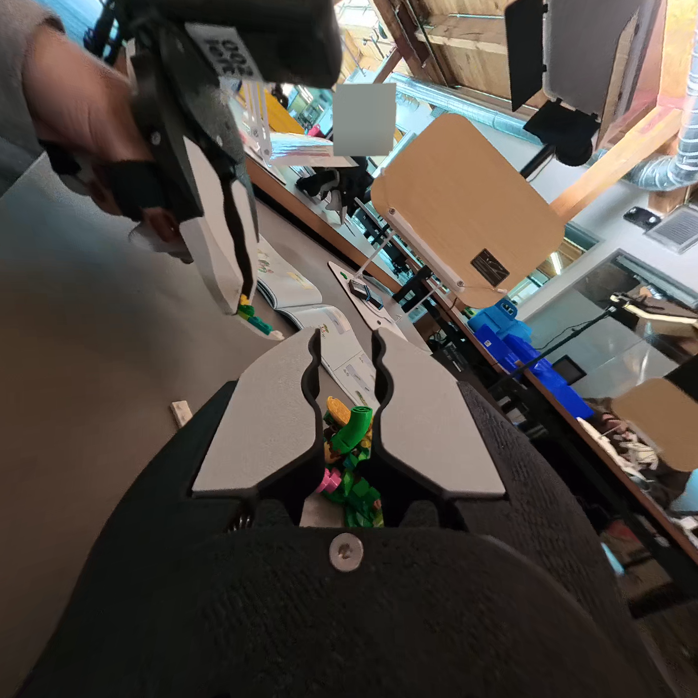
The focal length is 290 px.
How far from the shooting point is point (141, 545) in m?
0.054

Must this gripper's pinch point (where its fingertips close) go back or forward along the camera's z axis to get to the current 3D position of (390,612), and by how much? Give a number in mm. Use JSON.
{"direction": "back", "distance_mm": 101}

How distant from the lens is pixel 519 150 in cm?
409.3

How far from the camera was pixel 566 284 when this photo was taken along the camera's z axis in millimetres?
3581

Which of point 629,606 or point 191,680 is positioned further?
point 629,606

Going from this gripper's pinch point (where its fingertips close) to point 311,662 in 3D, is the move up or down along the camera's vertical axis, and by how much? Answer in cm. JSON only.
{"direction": "down", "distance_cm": 5.0}

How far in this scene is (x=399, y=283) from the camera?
917 mm

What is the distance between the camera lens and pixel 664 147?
2.576 m

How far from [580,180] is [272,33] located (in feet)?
11.260

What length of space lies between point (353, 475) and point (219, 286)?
15.7 cm

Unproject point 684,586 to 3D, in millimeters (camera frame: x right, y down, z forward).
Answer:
(1252, 886, 1092)

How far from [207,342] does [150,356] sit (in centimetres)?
4.6

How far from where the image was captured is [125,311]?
19.1 centimetres

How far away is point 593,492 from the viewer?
134.1cm

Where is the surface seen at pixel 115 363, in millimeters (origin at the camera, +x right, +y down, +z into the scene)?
(-130, 8, 163)

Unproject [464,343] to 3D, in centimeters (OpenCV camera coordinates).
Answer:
(77.0, -4.0, 195.9)

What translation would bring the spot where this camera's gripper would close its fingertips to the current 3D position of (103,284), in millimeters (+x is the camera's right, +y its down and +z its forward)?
(-161, -35, 48)

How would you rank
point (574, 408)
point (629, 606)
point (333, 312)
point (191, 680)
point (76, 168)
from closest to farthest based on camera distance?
point (191, 680) → point (76, 168) → point (333, 312) → point (629, 606) → point (574, 408)

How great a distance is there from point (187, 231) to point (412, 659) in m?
0.183

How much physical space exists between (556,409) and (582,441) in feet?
0.640

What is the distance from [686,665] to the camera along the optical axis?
8.180 feet

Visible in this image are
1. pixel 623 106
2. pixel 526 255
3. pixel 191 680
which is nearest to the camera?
pixel 191 680

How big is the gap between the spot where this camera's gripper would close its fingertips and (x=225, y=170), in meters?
0.143

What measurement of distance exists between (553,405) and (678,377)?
461mm

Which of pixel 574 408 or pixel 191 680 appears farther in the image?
pixel 574 408

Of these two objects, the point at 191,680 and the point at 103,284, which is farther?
the point at 103,284

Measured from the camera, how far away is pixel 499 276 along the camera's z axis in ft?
1.864
